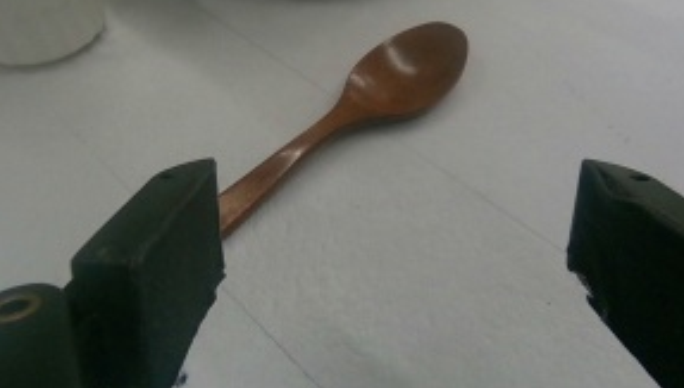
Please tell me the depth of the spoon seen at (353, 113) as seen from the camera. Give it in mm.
209mm
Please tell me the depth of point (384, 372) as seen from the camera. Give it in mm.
158mm
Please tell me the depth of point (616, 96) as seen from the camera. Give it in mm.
237mm
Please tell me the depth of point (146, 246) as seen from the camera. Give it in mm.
70mm
